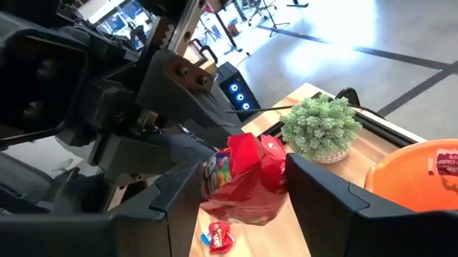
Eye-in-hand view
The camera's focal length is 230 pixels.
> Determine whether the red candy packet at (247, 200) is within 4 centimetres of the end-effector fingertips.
yes
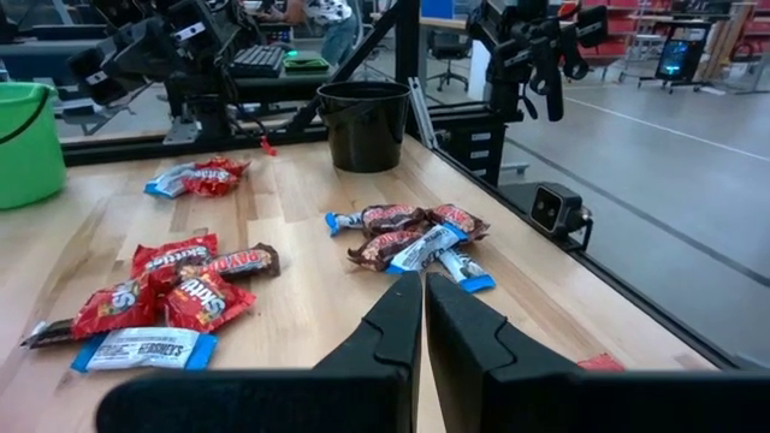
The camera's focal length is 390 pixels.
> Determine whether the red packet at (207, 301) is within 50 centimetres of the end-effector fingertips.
yes
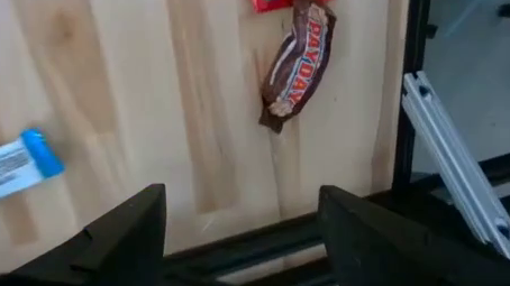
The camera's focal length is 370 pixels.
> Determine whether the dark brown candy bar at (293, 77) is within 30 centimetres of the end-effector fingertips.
yes
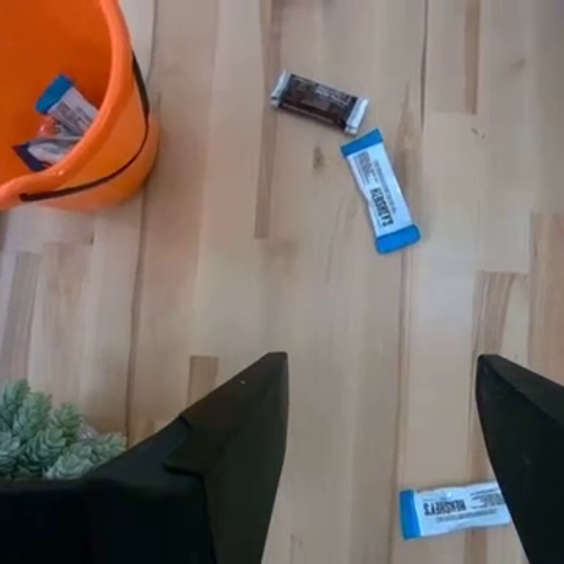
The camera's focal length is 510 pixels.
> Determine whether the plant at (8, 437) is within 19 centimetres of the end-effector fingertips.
no
